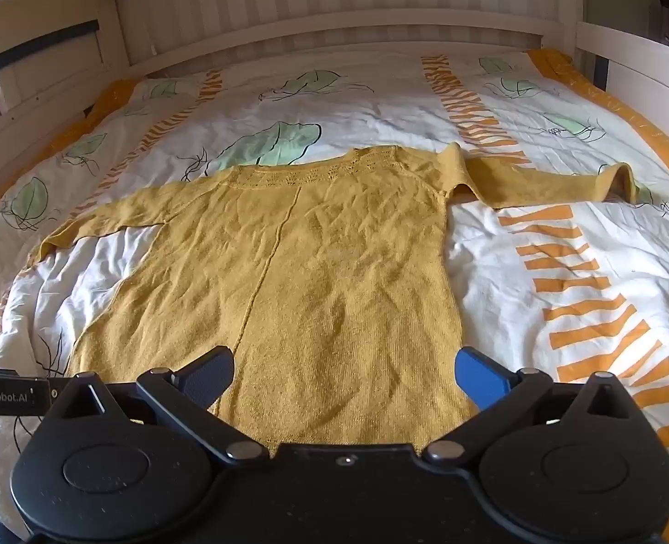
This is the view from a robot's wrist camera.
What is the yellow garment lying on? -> a patterned bed cover
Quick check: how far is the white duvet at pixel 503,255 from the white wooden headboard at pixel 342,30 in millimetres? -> 1179 mm.
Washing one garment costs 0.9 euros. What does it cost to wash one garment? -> Washing one garment costs 0.9 euros.
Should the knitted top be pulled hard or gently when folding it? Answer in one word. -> Gently
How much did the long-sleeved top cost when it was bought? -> I can't tell from the photo what the top cost.
